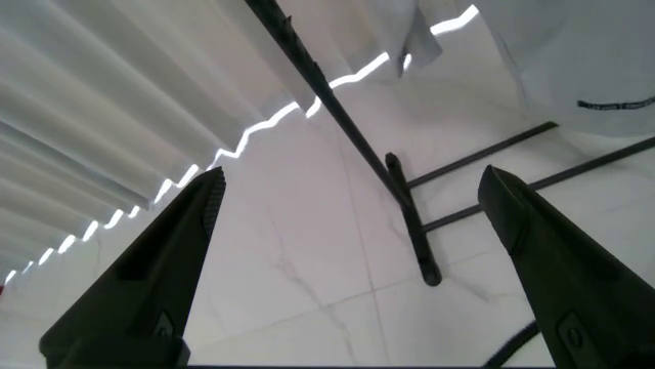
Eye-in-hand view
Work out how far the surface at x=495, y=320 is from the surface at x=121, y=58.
Approx. 127.7 centimeters.
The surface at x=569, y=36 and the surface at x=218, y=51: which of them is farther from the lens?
The surface at x=218, y=51.
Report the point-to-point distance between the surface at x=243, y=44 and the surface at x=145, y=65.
Approx. 33.4 centimeters.
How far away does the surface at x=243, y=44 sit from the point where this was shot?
Approx. 111.2 centimeters.
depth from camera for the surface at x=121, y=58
Approx. 106.3 centimeters.
